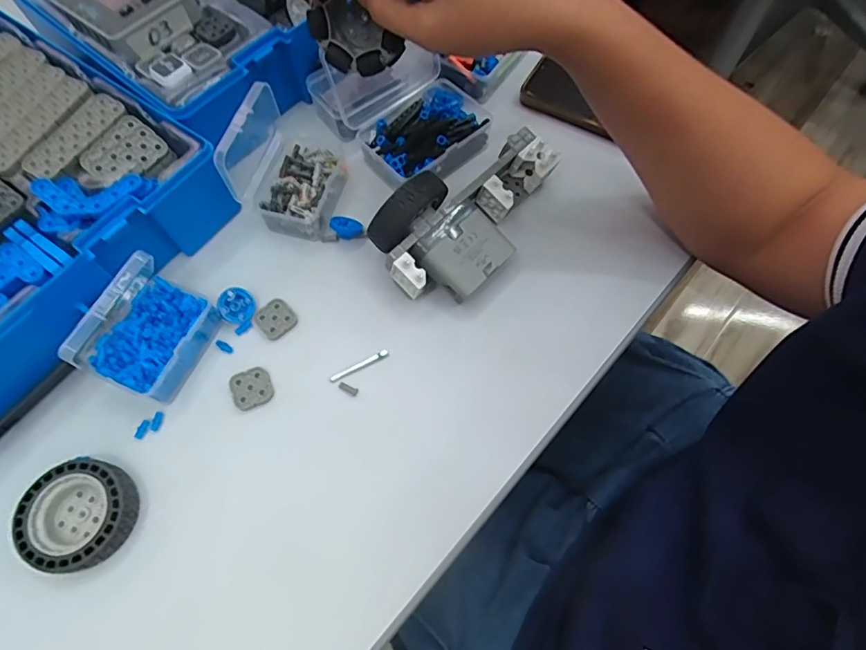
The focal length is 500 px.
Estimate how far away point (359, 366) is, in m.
0.335
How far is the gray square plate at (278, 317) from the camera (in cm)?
34.9
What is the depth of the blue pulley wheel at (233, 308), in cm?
35.0
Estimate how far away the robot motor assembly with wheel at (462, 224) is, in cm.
35.3
